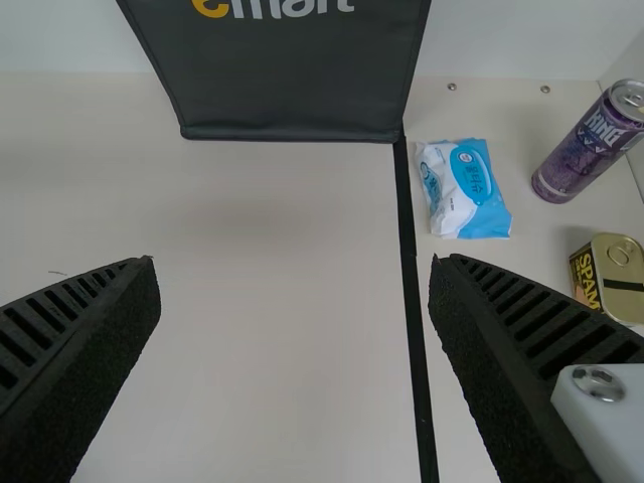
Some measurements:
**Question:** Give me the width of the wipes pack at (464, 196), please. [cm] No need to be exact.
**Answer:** ~8cm

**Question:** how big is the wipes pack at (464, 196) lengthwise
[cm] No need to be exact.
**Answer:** ~12cm

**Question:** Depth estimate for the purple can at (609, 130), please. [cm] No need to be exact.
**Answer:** ~39cm

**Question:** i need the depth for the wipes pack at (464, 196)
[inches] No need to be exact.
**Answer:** ~17in

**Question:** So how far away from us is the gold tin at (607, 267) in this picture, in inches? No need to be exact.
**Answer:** ~16in

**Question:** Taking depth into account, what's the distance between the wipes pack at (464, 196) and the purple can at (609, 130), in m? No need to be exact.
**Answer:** ~0.15m

